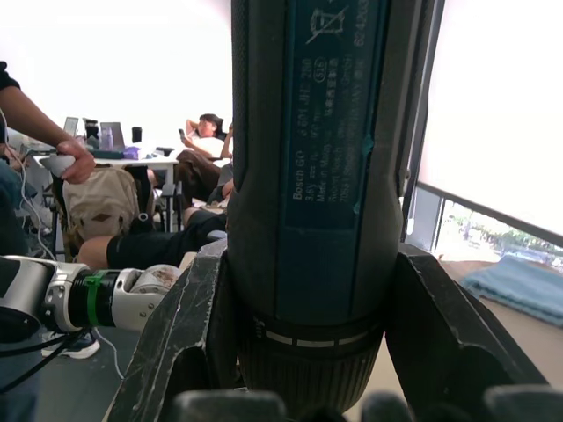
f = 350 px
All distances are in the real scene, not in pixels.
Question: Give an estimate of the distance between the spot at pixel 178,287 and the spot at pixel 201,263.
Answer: 0.9 centimetres

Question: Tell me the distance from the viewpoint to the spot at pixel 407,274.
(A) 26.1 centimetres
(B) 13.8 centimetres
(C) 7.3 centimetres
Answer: (C) 7.3 centimetres

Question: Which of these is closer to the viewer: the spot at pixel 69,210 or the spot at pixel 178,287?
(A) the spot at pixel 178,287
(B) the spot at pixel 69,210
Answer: (A) the spot at pixel 178,287

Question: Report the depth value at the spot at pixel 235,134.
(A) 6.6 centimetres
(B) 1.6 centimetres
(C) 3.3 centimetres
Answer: (A) 6.6 centimetres

